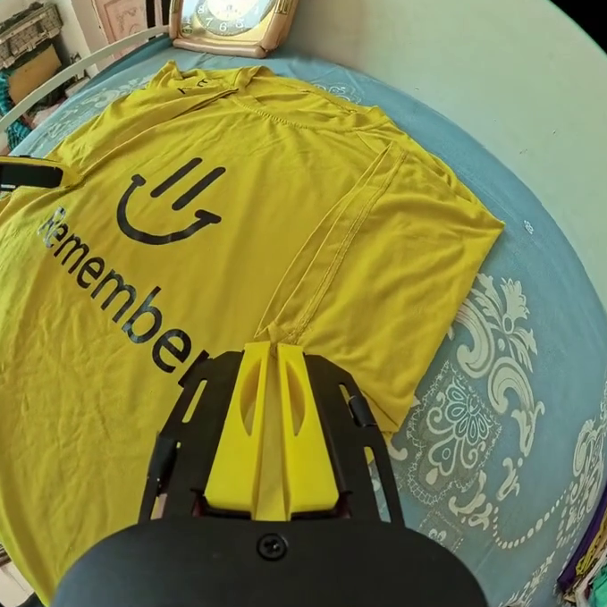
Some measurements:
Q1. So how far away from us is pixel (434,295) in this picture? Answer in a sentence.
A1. Measured from the camera, pixel (434,295) is 212mm away.

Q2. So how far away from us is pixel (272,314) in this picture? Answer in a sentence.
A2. Measured from the camera, pixel (272,314) is 194mm away.

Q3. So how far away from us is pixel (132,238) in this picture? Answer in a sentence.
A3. Measured from the camera, pixel (132,238) is 206mm away.

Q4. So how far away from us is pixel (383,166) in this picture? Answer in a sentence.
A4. Measured from the camera, pixel (383,166) is 257mm away.

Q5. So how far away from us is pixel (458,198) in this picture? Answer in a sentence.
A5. Measured from the camera, pixel (458,198) is 267mm away.

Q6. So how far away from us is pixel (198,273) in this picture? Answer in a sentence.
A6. Measured from the camera, pixel (198,273) is 200mm away.

